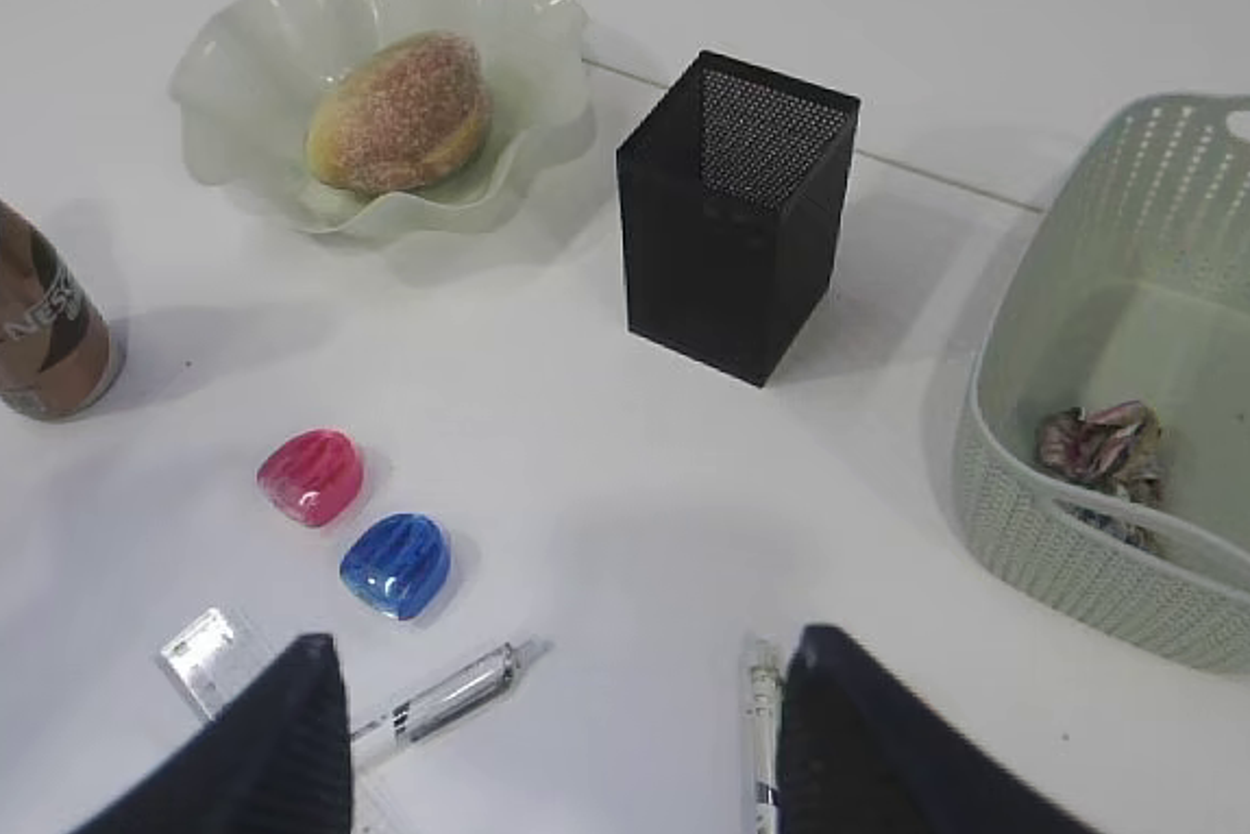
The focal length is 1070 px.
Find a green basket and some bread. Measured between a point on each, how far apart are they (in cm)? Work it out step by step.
Green basket: pixel (1133, 301), depth ≈ 48.4 cm
Bread: pixel (406, 118), depth ≈ 52.7 cm
Offset in the image plane ≈ 34.7 cm
Depth offset = 52.7 - 48.4 = 4.3 cm
Straight-line distance = √(offset in the image plane² + depth offset²) = √(34.7² + 4.3²) = 35.0 cm
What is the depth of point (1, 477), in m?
0.492
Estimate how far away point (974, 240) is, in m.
0.519
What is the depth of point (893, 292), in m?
0.505
